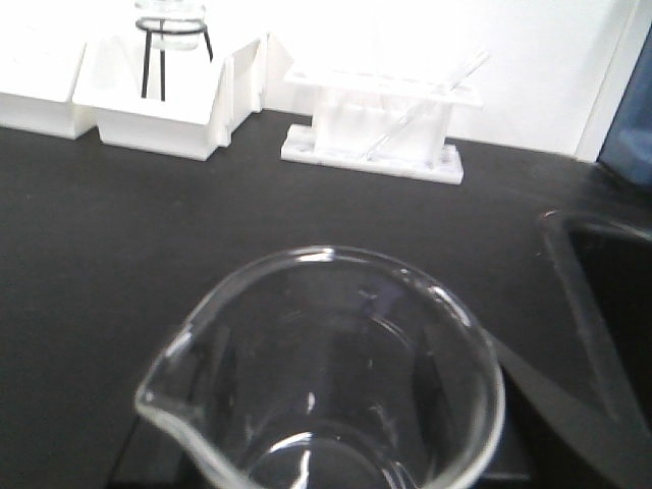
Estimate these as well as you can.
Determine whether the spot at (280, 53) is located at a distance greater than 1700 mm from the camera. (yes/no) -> no
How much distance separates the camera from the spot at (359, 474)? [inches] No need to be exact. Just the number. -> 4
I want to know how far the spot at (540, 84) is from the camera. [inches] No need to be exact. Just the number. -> 27
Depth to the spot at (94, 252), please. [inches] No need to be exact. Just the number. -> 17
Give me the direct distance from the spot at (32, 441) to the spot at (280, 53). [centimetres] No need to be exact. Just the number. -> 58
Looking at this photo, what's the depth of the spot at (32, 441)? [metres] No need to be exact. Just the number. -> 0.28
